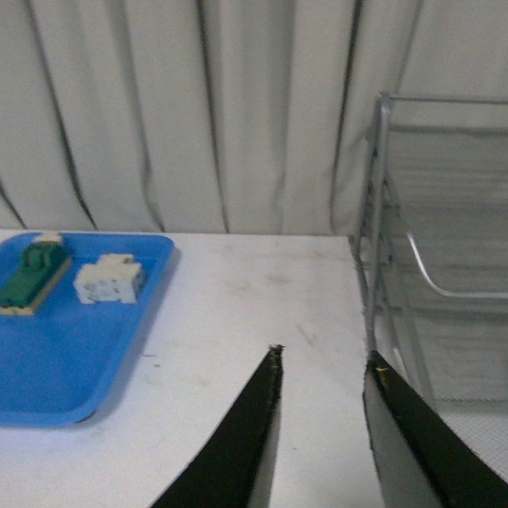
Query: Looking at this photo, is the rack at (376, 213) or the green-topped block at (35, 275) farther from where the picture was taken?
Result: green-topped block
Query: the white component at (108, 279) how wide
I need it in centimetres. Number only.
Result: 8.5
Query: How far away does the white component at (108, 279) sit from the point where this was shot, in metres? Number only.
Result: 0.548
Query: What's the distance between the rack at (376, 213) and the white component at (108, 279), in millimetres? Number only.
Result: 348
